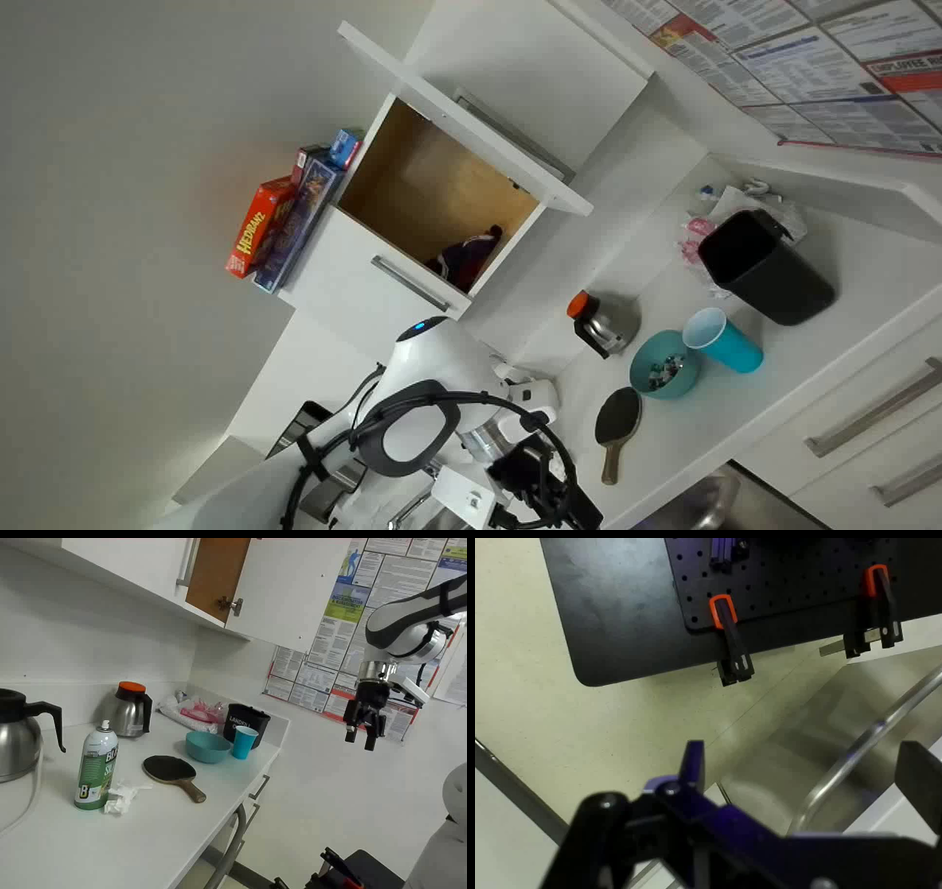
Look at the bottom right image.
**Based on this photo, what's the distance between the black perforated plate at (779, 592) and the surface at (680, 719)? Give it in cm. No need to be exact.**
~94 cm

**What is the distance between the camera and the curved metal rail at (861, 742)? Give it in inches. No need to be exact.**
~20 in

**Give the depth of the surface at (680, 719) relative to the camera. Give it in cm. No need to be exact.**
~134 cm

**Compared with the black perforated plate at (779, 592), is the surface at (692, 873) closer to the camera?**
yep

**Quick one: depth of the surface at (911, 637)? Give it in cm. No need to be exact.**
~105 cm

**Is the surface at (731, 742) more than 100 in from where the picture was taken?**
nope

